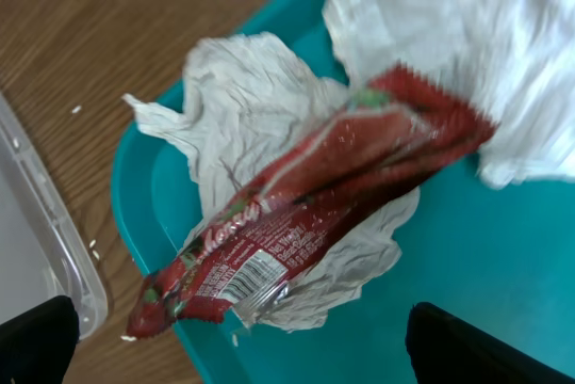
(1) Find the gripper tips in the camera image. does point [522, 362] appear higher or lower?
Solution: lower
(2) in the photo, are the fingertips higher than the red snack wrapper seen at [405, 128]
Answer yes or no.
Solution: no
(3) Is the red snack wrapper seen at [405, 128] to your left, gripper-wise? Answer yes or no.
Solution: no
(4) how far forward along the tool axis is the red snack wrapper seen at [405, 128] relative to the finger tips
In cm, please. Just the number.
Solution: 3.6
